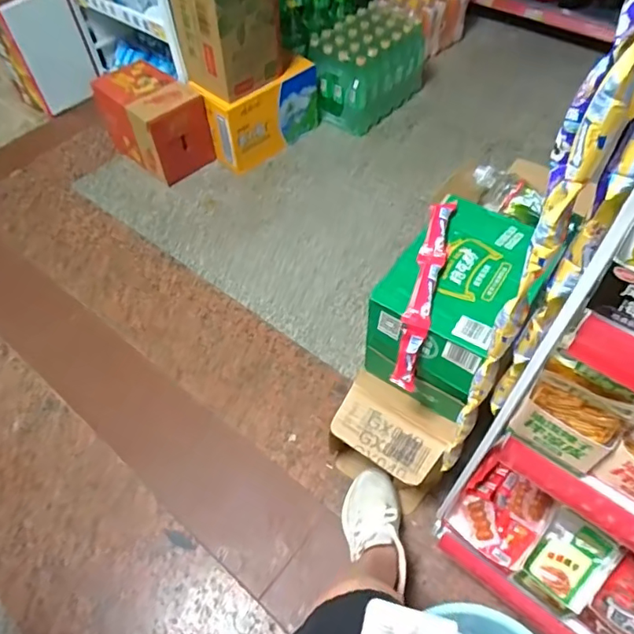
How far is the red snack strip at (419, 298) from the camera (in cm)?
76.7
